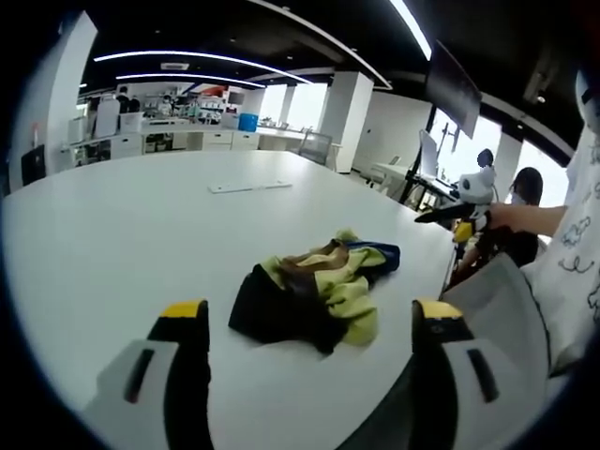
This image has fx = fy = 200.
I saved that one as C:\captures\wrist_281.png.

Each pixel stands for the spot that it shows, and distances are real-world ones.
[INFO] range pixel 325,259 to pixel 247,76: 7.36 m
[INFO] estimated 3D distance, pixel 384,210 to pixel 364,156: 4.84 m
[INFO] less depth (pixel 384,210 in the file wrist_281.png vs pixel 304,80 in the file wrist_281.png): pixel 384,210 in the file wrist_281.png
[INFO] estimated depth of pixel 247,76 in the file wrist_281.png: 5.25 m
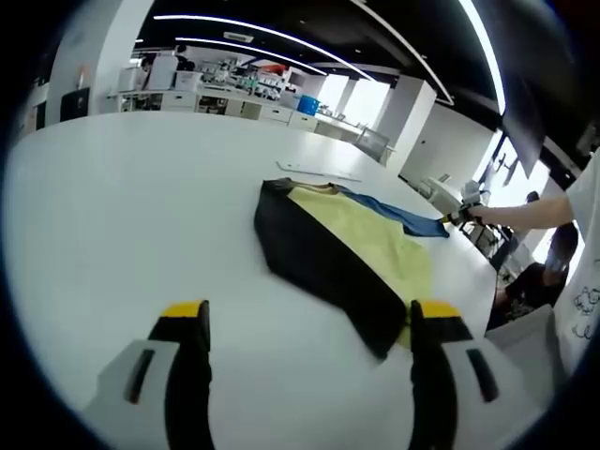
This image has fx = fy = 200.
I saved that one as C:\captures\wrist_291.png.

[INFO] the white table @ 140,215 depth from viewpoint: 0.20 m
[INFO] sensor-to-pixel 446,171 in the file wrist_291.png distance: 3.91 m
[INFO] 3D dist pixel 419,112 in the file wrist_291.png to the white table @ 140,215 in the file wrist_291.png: 4.96 m
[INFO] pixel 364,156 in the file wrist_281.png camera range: 5.07 m
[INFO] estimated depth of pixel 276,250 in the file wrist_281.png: 0.36 m
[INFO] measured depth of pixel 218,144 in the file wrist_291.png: 0.49 m
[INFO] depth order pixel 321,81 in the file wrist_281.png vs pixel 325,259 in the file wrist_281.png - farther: pixel 321,81 in the file wrist_281.png
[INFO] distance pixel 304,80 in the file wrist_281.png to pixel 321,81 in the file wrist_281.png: 0.61 m
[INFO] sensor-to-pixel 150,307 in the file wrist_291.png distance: 0.12 m
